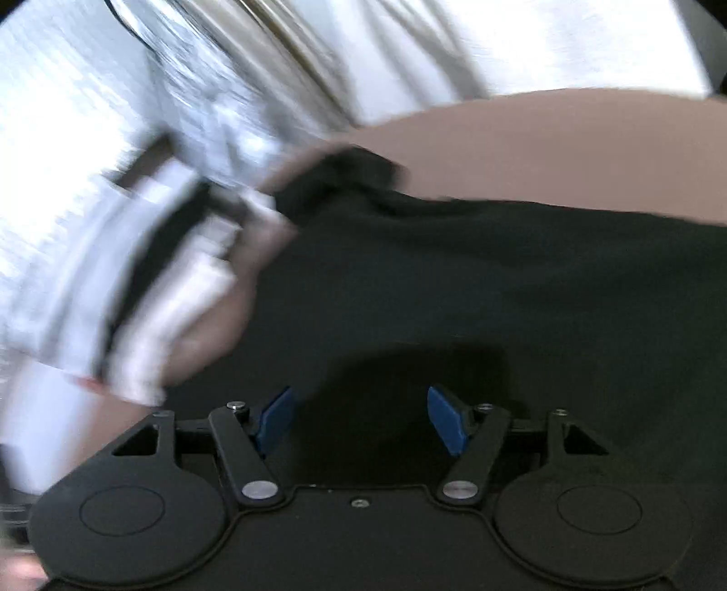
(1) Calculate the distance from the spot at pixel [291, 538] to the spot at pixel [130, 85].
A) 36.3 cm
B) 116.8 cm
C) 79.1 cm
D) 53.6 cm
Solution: B
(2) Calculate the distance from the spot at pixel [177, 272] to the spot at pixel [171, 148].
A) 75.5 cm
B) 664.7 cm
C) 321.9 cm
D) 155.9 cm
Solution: A
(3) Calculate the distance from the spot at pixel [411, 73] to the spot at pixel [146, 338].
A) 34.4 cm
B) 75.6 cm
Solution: B
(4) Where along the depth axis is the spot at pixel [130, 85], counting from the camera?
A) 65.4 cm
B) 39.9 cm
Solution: A
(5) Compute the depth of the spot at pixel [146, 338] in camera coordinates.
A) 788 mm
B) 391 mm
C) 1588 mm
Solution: B
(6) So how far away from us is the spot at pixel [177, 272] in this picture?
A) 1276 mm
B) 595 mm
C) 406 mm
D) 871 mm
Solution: C
